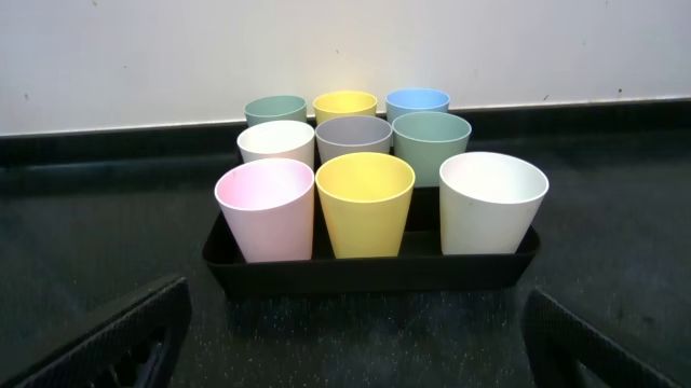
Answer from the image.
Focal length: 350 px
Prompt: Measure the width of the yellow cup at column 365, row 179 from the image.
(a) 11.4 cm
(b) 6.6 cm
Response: b

